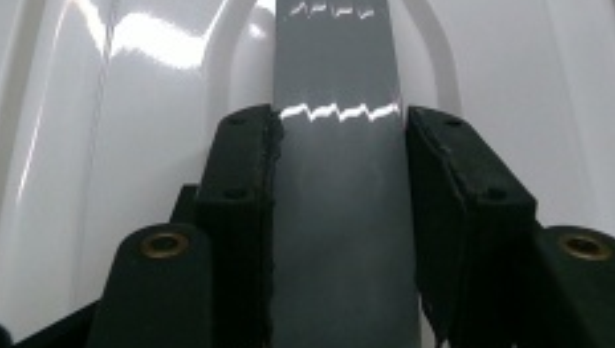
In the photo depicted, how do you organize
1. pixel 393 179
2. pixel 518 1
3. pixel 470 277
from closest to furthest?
pixel 470 277
pixel 393 179
pixel 518 1

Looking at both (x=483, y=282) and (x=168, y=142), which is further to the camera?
(x=168, y=142)

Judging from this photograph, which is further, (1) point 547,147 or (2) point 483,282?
(1) point 547,147

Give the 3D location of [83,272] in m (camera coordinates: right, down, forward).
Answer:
(-0.037, 0.016, 0.095)

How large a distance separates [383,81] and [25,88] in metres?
0.069

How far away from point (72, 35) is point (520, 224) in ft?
0.309

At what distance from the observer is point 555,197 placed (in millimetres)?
103

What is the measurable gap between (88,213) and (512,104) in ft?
0.263

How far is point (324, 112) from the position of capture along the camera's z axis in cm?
10.1

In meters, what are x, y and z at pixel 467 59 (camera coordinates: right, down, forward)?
(0.032, -0.023, 0.114)

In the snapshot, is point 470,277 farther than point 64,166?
No

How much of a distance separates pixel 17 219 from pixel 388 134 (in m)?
0.066

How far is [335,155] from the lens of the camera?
98 mm

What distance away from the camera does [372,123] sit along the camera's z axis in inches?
3.98

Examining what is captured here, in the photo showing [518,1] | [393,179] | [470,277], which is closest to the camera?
[470,277]

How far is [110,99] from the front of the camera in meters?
0.108

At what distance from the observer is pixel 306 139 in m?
0.098

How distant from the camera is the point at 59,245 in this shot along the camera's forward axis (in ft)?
0.317

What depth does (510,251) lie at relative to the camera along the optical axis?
2.90 inches

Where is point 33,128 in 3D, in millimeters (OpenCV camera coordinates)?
(-52, -8, 106)

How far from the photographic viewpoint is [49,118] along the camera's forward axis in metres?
0.107

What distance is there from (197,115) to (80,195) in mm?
25
